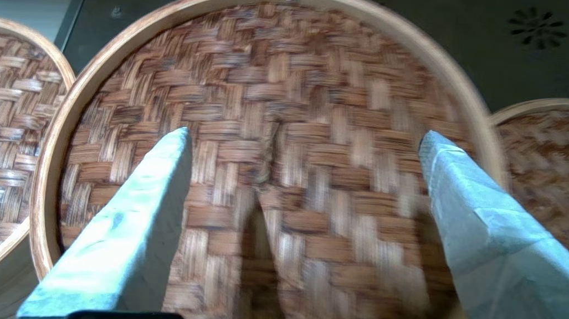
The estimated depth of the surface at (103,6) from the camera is 54.6 cm.
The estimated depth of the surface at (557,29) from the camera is 49.0 cm.
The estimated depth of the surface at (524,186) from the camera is 30.5 cm.
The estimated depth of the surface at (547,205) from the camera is 30.0 cm.
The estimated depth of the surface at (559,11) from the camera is 49.8 cm.
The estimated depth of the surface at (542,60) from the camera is 47.8 cm.
